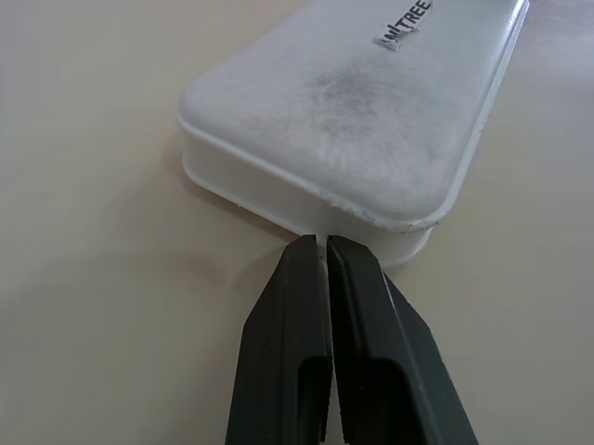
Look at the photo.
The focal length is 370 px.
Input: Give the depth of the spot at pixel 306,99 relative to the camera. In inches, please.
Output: The distance between the lens and the spot at pixel 306,99 is 4.2 in.
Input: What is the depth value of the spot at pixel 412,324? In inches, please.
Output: The range from the camera to the spot at pixel 412,324 is 2.6 in.
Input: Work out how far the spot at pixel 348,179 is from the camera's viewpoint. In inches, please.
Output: Relative to the camera, the spot at pixel 348,179 sits at a depth of 3.6 in.
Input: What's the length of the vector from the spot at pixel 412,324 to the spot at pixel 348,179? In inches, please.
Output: The spot at pixel 348,179 lies at a distance from the spot at pixel 412,324 of about 1.5 in.
